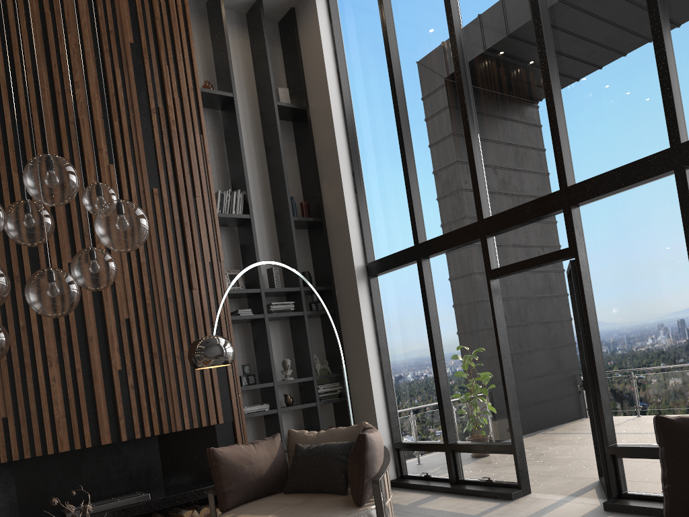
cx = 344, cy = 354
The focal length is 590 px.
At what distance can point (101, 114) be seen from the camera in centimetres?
543

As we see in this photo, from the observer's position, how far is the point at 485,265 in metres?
5.35

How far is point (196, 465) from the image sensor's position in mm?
5795

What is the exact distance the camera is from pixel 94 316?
520 centimetres

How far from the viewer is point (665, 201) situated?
13.6 ft

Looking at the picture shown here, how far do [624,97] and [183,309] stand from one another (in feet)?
13.5

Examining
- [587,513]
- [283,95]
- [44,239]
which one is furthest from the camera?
[283,95]

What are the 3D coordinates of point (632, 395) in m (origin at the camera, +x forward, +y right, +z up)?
(4.48, 2.19, -0.31)

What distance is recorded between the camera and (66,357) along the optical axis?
16.5ft

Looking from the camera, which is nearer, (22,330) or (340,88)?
(22,330)

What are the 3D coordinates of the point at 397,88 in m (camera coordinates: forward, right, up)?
(6.08, 0.54, 2.74)

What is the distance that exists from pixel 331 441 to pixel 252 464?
680 millimetres

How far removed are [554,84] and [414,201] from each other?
5.77ft

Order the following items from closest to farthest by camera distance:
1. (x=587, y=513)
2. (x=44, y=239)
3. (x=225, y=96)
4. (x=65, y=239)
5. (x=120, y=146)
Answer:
(x=44, y=239) < (x=587, y=513) < (x=65, y=239) < (x=120, y=146) < (x=225, y=96)

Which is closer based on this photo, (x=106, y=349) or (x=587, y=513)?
(x=587, y=513)

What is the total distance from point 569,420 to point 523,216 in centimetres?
562

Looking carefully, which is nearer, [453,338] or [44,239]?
[44,239]

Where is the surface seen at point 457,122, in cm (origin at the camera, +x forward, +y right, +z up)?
(558, 107, 219)

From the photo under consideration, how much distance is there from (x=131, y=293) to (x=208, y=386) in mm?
1122

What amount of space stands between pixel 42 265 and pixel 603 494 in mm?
5117

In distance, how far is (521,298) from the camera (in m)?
9.25

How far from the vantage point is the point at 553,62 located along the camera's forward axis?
4.70m

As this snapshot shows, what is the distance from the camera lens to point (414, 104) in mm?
6018
